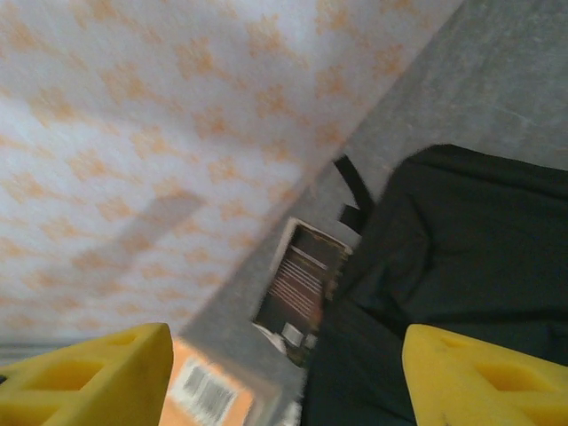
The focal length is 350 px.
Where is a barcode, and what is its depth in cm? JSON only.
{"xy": [290, 333], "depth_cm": 57.2}
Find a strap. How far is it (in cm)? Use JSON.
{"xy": [353, 217], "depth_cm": 49.8}
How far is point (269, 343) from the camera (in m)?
0.624
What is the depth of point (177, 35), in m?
0.415
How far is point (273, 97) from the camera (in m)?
0.513
